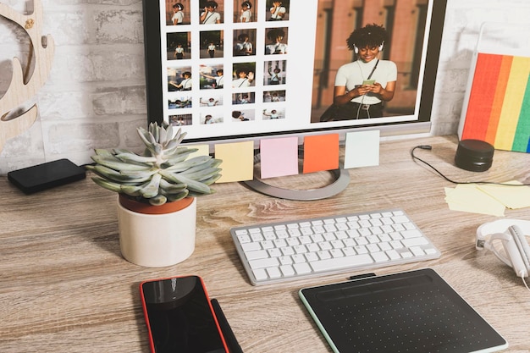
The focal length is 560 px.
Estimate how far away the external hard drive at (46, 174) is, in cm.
106.1
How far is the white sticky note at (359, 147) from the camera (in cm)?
110.2
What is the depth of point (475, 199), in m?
1.06
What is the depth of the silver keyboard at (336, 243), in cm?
87.4
